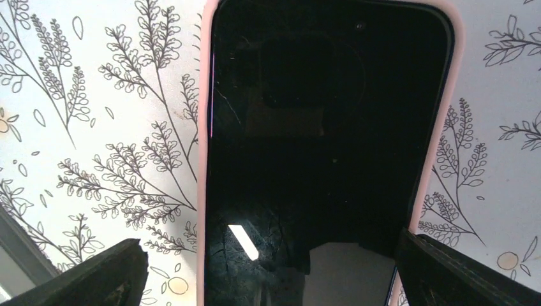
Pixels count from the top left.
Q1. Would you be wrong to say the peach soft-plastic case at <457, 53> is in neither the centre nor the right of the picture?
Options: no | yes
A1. yes

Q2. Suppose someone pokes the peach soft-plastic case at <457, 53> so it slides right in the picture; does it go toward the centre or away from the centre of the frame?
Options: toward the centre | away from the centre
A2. away from the centre

